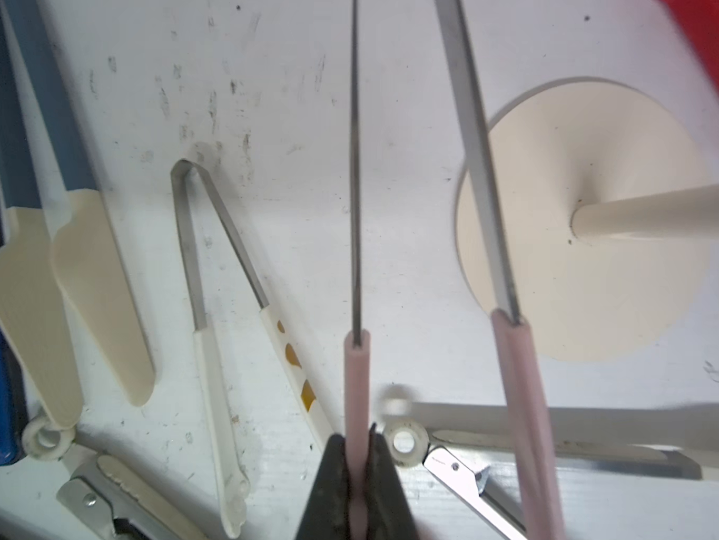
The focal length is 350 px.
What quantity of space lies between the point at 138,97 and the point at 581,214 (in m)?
0.237

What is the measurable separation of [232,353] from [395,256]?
101 mm

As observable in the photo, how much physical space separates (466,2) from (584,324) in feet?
0.569

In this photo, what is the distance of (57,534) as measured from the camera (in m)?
0.201

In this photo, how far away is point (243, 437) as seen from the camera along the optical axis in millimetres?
200

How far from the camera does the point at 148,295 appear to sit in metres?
0.191

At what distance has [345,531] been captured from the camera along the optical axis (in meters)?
0.069

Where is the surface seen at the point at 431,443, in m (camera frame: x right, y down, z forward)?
(0.037, 0.084, 0.190)

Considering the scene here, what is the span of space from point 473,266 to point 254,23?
0.545ft

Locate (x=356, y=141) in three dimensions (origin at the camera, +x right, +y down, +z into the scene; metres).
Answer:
(-0.001, -0.065, 0.186)

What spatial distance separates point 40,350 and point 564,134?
0.282 m

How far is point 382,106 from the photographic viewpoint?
7.27 inches

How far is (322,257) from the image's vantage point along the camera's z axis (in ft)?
0.628

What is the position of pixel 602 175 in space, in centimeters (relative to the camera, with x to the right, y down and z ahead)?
(12.9, -4.7, 18.6)

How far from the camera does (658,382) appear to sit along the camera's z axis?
20.2 cm

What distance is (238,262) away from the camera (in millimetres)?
191

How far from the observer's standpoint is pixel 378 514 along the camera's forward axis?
6.9cm

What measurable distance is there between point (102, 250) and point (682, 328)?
1.032 ft
